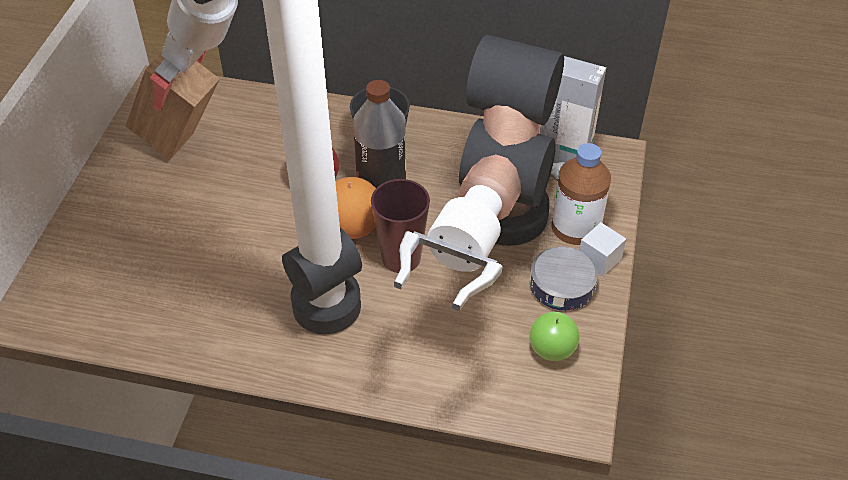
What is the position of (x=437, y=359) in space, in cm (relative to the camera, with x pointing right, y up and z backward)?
(1.7, -14.7, -125.6)

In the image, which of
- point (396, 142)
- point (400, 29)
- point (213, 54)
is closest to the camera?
point (396, 142)

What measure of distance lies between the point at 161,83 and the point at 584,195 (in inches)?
21.32

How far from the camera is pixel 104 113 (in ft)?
4.95

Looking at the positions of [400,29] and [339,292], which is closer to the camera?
[339,292]

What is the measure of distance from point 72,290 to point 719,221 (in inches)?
63.27

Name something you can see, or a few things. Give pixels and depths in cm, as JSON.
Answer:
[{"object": "can", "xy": [563, 278], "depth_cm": 129.6}, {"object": "bottle", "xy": [580, 195], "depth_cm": 130.5}]

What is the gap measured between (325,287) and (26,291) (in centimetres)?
41.2

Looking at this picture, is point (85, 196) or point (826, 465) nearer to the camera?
point (85, 196)

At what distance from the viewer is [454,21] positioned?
180.3cm

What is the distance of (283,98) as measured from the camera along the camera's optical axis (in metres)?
1.01

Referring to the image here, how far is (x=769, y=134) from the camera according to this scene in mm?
2628

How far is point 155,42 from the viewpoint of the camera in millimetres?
2858

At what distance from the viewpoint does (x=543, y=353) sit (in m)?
1.23

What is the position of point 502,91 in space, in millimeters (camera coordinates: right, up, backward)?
(89, 169, -1163)

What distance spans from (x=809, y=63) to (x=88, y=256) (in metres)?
2.16

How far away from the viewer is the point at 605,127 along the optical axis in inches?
75.24

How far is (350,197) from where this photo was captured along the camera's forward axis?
1.33m
